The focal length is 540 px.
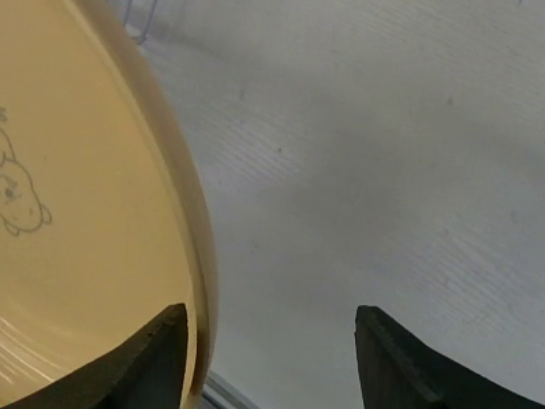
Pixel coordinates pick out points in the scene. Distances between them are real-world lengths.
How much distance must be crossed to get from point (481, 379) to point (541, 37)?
0.27 metres

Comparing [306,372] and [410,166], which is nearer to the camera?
[410,166]

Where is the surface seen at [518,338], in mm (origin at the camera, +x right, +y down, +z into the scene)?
(149, 81, 320)

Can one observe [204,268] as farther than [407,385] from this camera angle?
Yes

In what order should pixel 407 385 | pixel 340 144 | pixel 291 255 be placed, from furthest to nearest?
1. pixel 291 255
2. pixel 340 144
3. pixel 407 385

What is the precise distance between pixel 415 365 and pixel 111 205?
11.3 centimetres

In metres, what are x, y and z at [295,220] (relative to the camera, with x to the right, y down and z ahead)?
(0.016, 0.012, 0.380)

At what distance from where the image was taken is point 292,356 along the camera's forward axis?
394 millimetres

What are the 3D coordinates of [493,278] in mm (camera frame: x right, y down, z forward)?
(135, 45, 323)

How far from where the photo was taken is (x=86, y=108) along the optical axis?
0.16 metres

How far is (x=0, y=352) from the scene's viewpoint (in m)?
0.22

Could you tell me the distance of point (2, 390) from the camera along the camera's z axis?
21.6 centimetres

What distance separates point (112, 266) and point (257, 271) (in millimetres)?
220

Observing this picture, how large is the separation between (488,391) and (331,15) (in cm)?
30.7

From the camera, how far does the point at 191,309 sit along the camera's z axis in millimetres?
152

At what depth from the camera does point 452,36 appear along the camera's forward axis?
0.32 metres

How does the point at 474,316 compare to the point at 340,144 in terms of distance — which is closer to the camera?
the point at 474,316

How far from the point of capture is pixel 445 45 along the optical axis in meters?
0.32

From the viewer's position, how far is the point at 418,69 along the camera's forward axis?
32.9cm

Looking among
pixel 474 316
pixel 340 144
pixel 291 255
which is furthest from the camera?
pixel 291 255

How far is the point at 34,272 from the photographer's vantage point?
21.2 centimetres

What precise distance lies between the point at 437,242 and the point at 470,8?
5.45 inches

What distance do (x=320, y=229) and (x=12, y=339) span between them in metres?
0.21
